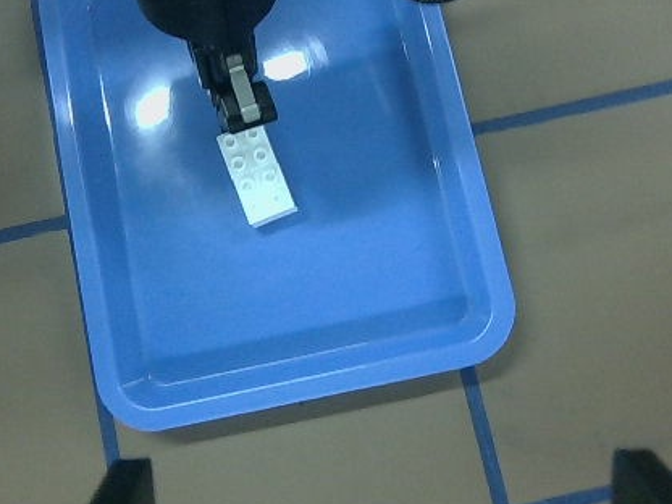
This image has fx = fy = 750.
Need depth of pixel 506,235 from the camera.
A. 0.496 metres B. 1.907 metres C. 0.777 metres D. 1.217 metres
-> A
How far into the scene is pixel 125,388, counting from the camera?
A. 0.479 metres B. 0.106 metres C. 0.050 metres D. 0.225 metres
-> A
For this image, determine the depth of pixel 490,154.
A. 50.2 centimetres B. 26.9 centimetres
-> A
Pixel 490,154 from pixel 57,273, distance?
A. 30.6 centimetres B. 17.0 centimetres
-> A
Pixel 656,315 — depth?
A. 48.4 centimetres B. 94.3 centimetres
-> A
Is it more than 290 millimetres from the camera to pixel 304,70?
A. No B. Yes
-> B
